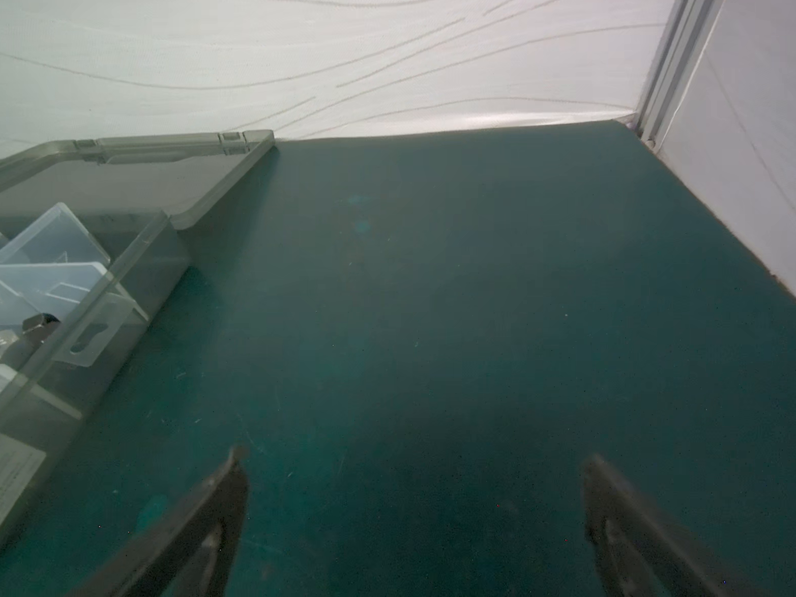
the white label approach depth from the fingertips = 0.044 meters
